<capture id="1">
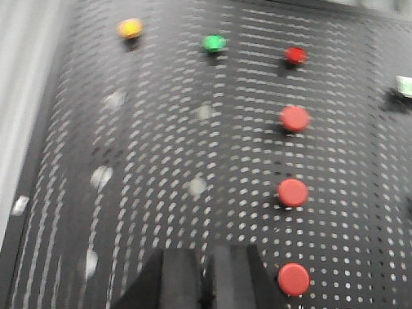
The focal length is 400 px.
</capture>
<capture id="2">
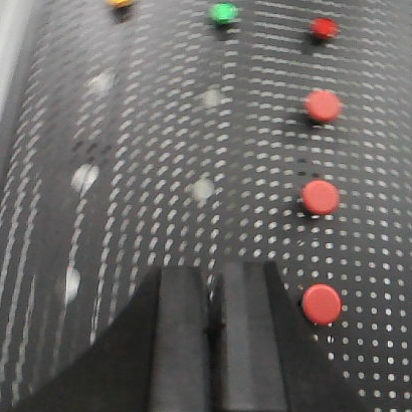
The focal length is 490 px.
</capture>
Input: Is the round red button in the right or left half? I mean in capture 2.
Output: right
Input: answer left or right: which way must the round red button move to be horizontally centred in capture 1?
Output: left
